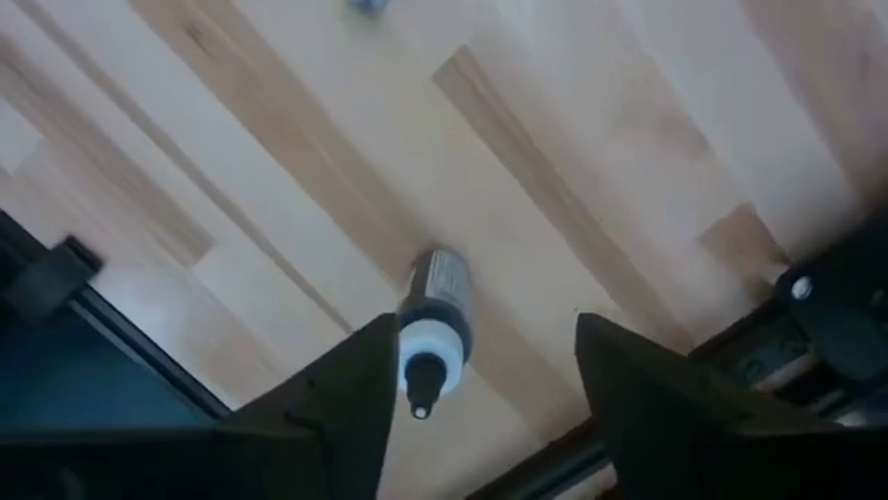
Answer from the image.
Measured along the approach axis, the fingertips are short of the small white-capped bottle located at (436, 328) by 5.5 cm.
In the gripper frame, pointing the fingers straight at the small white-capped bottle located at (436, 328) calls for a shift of 1.4 cm to the left and 3.2 cm down.
